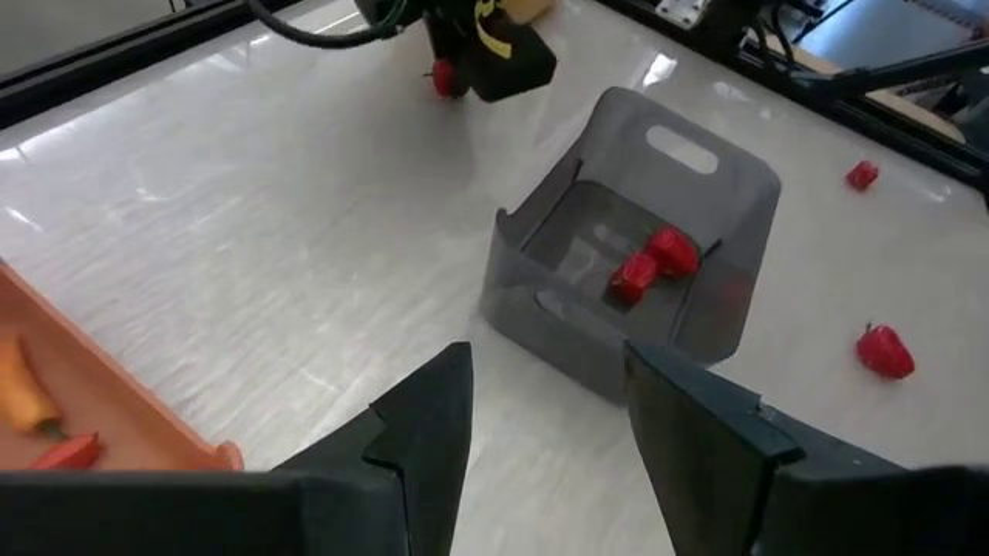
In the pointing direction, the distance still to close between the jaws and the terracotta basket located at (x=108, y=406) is 98 mm.
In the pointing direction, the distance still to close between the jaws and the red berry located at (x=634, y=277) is 225 mm.
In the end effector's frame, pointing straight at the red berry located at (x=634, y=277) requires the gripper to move down.
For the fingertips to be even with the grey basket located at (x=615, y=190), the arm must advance 317 mm.
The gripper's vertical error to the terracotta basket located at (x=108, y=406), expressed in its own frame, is 76 mm down.
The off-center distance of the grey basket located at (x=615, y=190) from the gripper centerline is 85 mm to the right.
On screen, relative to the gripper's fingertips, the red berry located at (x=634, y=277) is higher.
